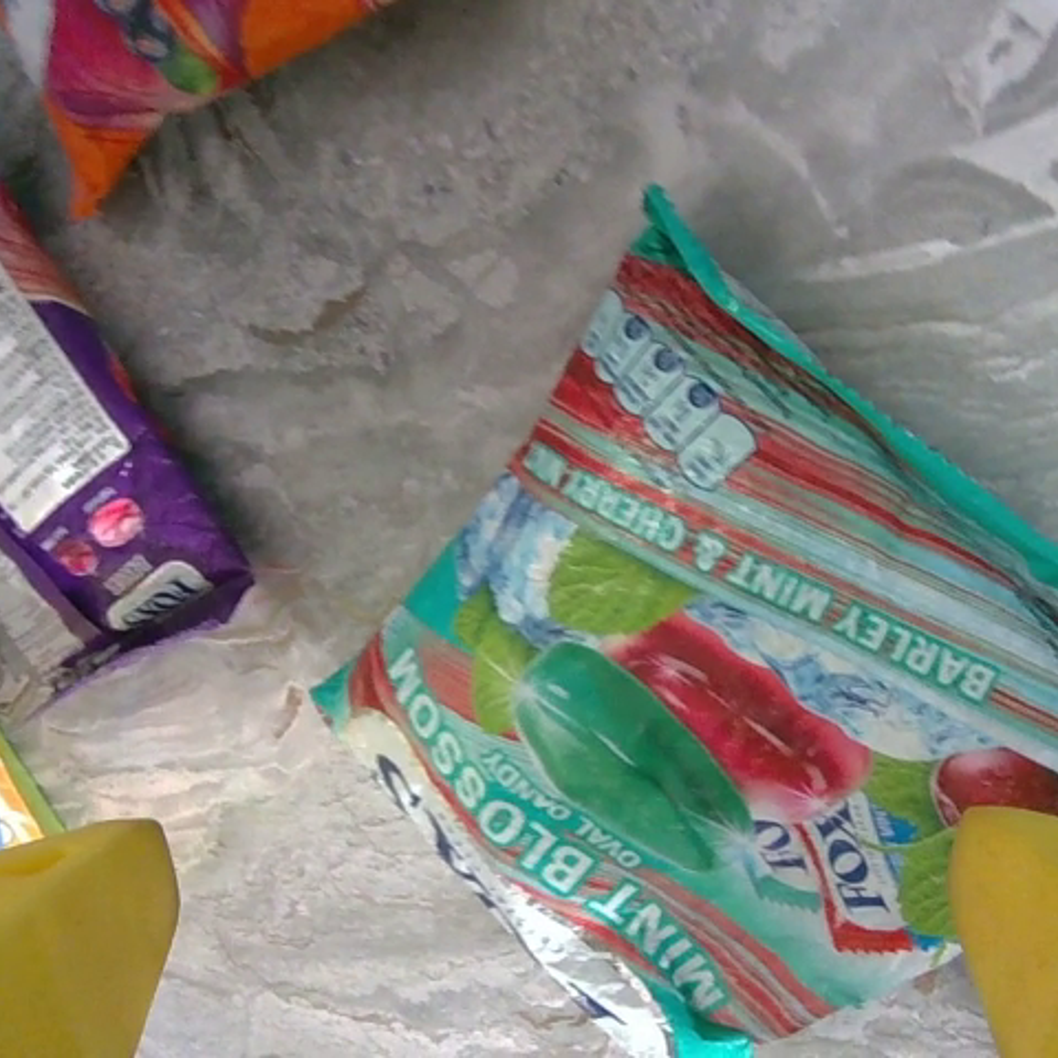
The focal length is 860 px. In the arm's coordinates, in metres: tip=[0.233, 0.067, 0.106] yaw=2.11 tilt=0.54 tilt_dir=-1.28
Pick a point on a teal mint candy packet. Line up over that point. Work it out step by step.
Teal mint candy packet: pixel (695, 699)
Going straight down, the gripper lands at: (730, 657)
Offset right in the picture ≈ -0.005 m
Offset up in the picture ≈ -0.009 m
Picture right, in the arm's axes = (cos(yaw), sin(yaw)) = (cos(2.11), sin(2.11)) = (-0.513, 0.858)
Picture up, in the arm's axes = (-sin(yaw), cos(yaw)) = (-0.858, -0.513)
Move = offset right · picture right + offset up · picture up = -0.005 · (-0.513, 0.858) + (-0.009) · (-0.858, -0.513) = (0.010, 0.000) m
Goal = tip + move = (0.233, 0.067) + (0.010, 0.000) = (0.243, 0.067) m
Length of the move = √(0.010² + 0.000²) = 0.010 m
Lined up to begin with (within 0.02 m)? 0.010 < 0.02, so yes
